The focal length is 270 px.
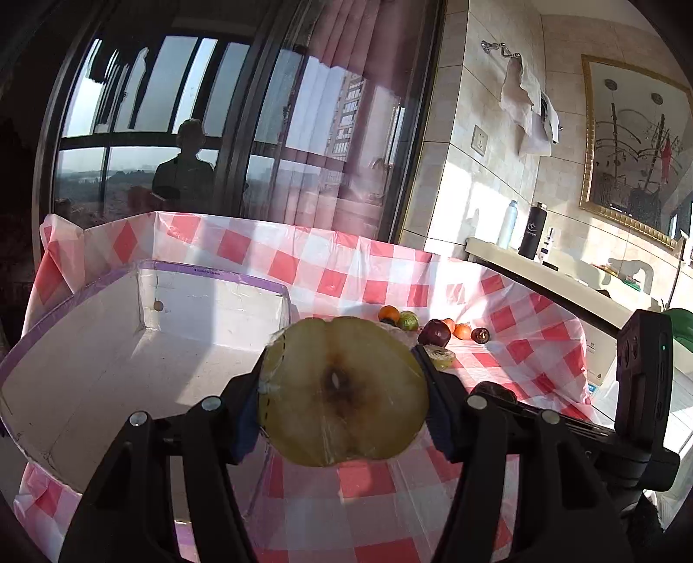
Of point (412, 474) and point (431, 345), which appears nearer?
point (412, 474)

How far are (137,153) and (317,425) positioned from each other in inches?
30.56

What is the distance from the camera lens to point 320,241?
0.547 meters

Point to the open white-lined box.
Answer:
[108,373]

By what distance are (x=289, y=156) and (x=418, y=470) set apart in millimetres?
794

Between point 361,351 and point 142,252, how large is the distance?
48.1cm

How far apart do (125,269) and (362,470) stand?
1.285ft

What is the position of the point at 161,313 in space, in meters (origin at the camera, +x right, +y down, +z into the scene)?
(-0.291, 0.044, 0.350)

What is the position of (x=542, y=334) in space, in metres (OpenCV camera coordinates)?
(0.432, 0.107, 0.460)

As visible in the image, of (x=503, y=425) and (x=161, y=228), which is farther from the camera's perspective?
(x=161, y=228)

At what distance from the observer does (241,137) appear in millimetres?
492

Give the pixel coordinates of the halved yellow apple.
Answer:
(344, 392)

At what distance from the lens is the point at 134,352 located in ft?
0.949

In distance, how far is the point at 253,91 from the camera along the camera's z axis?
1.486 feet

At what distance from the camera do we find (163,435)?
61mm

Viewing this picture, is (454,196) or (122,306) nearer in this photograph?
(122,306)

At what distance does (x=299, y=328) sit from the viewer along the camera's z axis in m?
0.103

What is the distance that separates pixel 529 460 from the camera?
5.3cm

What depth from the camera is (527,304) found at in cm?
52.4
